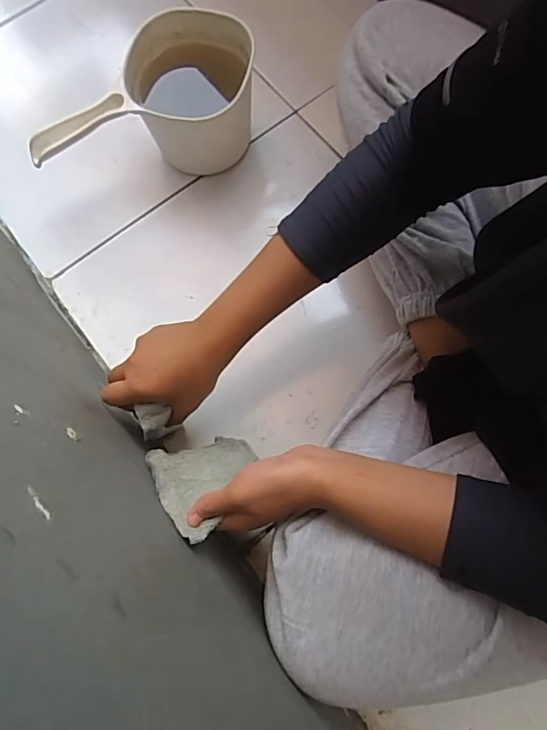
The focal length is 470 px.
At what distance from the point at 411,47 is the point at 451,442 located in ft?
1.17

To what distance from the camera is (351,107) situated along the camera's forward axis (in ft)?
1.50

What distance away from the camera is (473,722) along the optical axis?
0.45 metres

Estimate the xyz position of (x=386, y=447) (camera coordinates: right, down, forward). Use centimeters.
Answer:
(9.8, 7.1, 40.4)

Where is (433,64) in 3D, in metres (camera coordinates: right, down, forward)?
(0.142, -0.268, 0.417)

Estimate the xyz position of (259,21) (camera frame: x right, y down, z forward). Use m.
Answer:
(-0.021, -0.502, 0.684)

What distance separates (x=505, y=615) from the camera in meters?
0.34

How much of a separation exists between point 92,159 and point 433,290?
46.9 centimetres

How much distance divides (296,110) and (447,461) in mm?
507

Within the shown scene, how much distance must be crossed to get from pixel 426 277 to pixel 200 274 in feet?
0.90

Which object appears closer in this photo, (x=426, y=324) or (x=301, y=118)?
(x=426, y=324)

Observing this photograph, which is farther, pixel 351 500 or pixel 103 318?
pixel 103 318

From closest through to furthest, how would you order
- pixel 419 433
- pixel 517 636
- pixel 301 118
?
pixel 517 636
pixel 419 433
pixel 301 118

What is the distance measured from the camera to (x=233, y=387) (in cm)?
55.9

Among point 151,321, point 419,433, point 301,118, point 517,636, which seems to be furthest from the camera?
point 301,118

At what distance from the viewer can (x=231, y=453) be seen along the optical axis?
431 millimetres

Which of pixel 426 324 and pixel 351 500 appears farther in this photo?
pixel 426 324

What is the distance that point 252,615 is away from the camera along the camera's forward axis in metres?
0.39

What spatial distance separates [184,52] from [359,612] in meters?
0.63

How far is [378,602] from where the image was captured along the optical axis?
0.34 m

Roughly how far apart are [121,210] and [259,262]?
323 mm

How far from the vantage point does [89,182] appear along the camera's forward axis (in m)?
0.62

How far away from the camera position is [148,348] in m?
0.43
